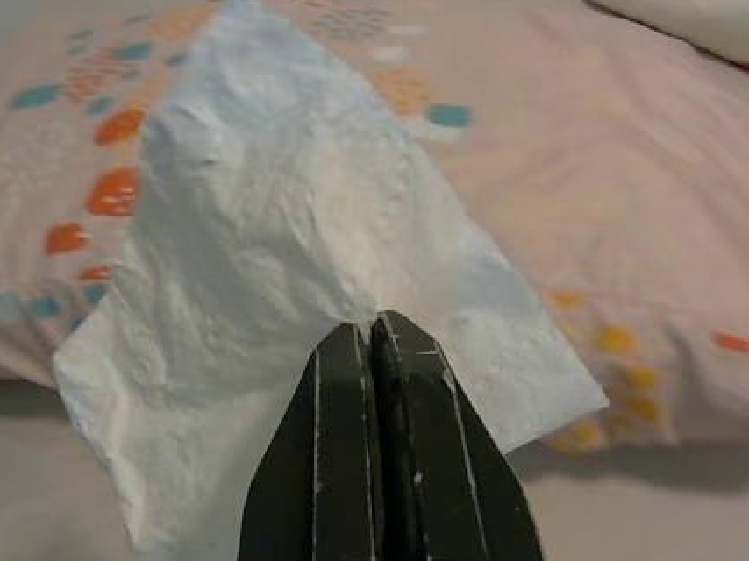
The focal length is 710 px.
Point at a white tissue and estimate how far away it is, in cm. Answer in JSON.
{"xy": [295, 218], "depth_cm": 12.7}
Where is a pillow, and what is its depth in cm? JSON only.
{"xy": [665, 228], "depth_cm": 36.2}
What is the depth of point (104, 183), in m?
0.405
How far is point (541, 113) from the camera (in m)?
0.405
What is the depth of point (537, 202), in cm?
36.2
